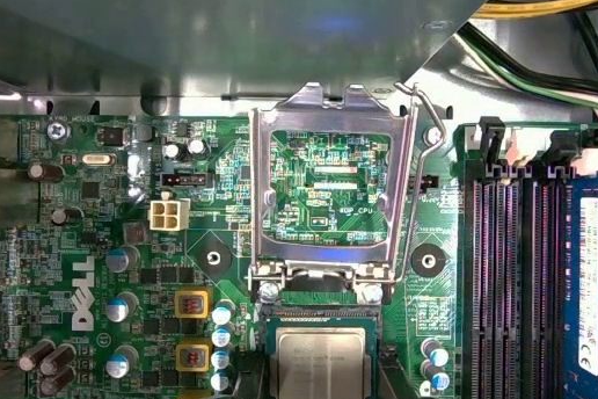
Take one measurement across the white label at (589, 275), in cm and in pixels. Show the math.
True size ≈ 5.3 cm
Endpoints: (589, 197), (589, 371)
Size in pixels = 371 − 197 = 174 px
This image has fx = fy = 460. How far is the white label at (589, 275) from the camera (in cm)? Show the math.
Distance from the camera = focal length × true size / size in pixels = 460 × 5.3 / 174 = 14.0 cm
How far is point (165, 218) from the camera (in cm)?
15.1
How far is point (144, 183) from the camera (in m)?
0.161
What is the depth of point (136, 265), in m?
0.161
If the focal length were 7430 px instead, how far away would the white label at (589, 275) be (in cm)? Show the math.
Distance from the camera = focal length × true size / size in pixels = 7430 × 5.3 / 174 = 226.3 cm
